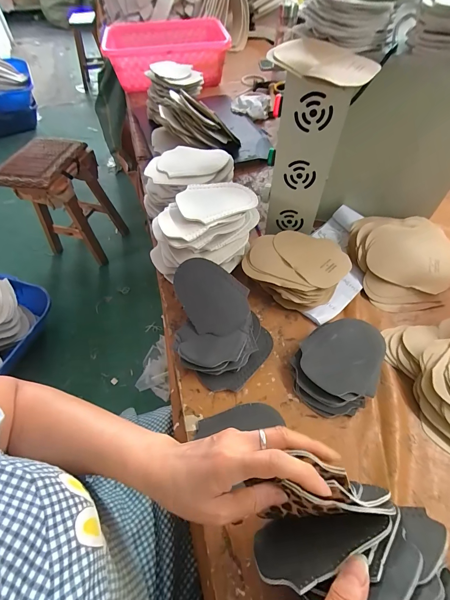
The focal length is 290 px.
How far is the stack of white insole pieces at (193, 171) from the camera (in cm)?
60.2
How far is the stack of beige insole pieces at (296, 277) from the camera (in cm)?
50.4
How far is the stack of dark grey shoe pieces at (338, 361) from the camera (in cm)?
41.9
